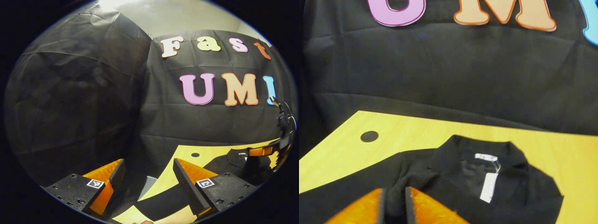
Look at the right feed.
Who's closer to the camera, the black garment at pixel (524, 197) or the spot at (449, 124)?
the black garment at pixel (524, 197)

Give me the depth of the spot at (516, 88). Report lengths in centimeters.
61.0 centimeters

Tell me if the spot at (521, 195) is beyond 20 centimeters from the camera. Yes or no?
yes

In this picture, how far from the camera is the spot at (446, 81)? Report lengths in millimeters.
680 millimeters

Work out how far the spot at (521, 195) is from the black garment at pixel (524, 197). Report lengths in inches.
0.3 inches

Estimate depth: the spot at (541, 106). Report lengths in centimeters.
60.0 centimeters

